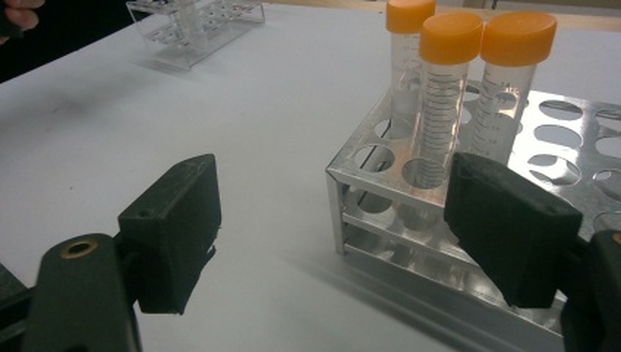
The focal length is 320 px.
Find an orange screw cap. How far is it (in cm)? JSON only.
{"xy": [451, 33], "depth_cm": 10.8}
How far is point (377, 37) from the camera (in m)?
0.41
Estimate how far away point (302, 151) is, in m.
0.27
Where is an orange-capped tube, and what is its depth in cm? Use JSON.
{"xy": [519, 34], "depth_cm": 10.1}
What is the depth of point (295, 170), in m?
0.26
